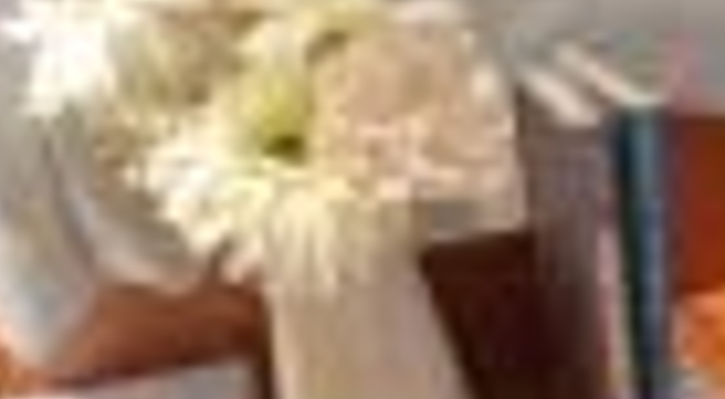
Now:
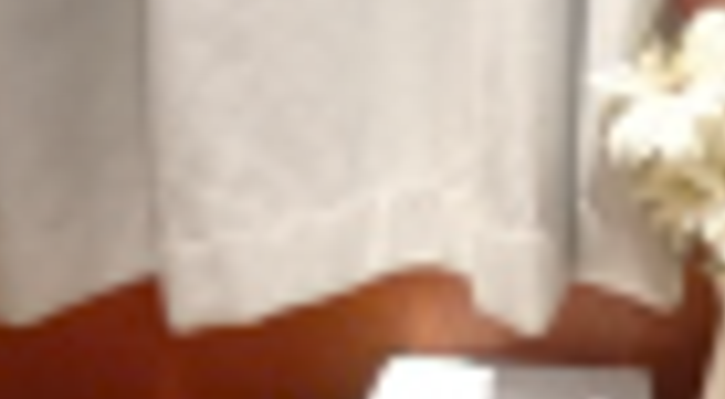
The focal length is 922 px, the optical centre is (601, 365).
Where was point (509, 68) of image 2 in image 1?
out of view
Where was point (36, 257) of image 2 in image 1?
out of view
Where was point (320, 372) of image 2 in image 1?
out of view
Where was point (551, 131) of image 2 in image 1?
out of view
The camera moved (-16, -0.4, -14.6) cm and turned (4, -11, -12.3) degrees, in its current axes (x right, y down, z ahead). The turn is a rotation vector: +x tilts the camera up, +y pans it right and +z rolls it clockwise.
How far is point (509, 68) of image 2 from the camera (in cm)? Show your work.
In image 1: out of view, so can't triangulate
Estimated depth ≈ 54.0 cm
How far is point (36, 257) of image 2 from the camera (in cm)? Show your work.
In image 1: out of view, so can't triangulate
Estimated depth ≈ 64.9 cm
